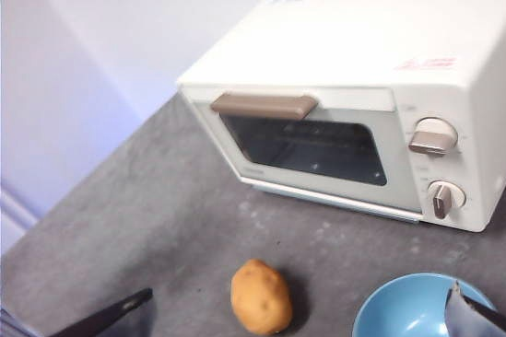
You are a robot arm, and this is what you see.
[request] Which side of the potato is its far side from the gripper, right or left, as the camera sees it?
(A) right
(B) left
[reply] (B)
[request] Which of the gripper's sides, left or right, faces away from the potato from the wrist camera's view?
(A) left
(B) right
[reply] (B)
